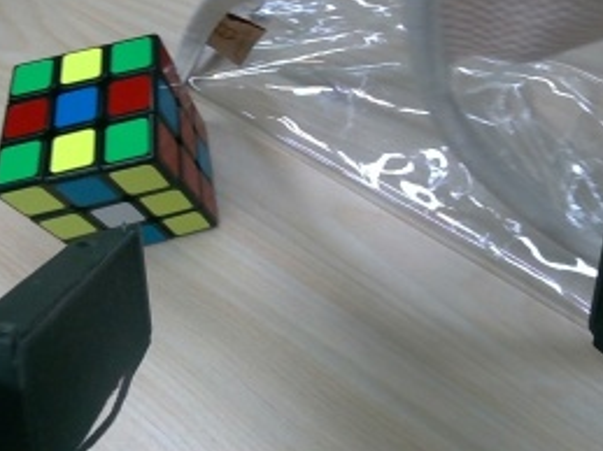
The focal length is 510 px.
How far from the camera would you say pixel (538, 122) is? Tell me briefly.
From the viewpoint of this photo, pixel (538, 122) is 20.2 cm away.
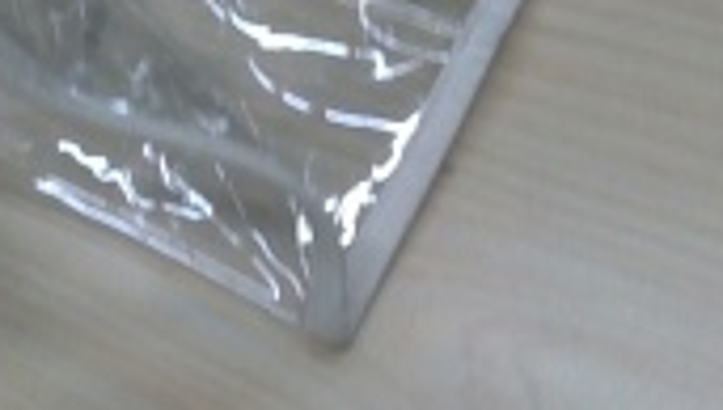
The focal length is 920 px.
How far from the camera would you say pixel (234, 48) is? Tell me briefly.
From the viewpoint of this photo, pixel (234, 48) is 26.6 cm away.
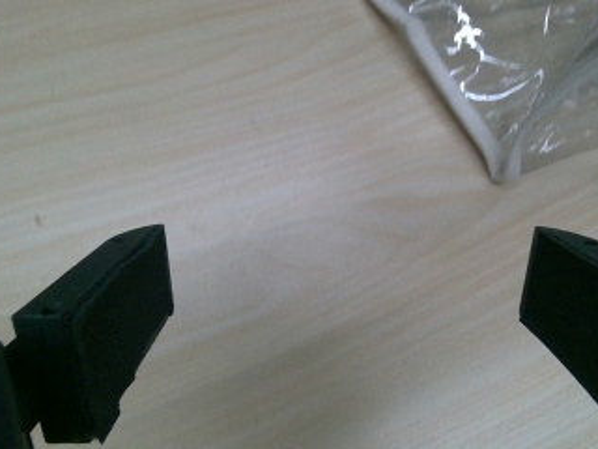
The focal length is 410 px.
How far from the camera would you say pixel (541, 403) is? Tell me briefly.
From the viewpoint of this photo, pixel (541, 403) is 16.5 cm away.
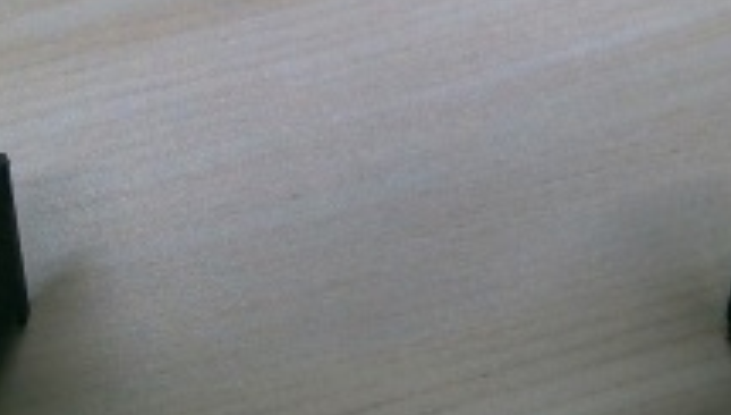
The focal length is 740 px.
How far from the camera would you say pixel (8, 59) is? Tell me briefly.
From the viewpoint of this photo, pixel (8, 59) is 11.3 cm away.
